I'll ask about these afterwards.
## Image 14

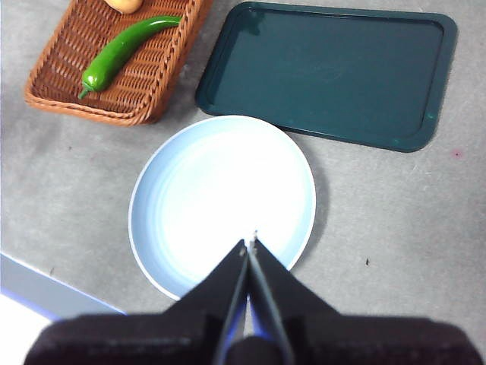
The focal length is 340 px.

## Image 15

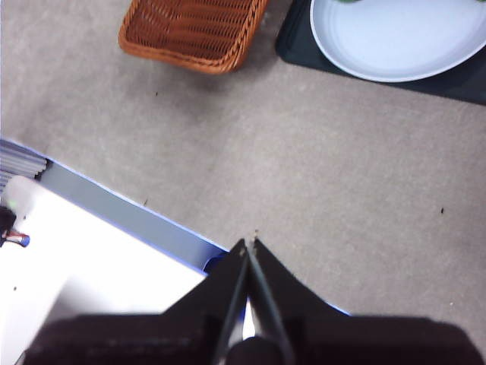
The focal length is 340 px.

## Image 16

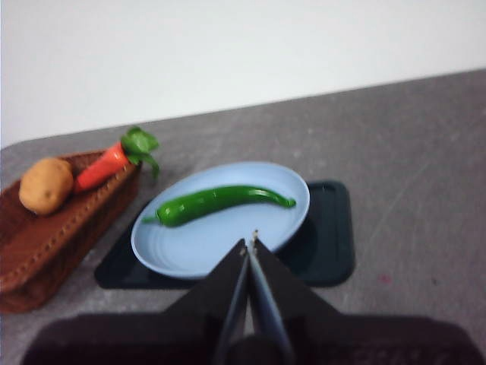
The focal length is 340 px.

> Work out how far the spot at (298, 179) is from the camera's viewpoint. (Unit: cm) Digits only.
39
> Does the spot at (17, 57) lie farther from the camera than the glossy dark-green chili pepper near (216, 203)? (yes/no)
yes
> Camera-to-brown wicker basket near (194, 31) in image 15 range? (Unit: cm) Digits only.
48
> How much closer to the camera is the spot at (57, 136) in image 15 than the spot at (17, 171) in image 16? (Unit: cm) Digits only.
18
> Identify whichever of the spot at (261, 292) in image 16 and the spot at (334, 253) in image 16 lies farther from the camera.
spot at (334, 253) in image 16
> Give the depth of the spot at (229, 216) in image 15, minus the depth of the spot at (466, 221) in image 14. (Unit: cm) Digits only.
11
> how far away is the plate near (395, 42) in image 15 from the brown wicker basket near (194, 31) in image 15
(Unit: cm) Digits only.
26
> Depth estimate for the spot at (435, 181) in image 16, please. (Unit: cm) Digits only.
38
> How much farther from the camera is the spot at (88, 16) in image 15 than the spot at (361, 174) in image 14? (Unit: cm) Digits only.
25
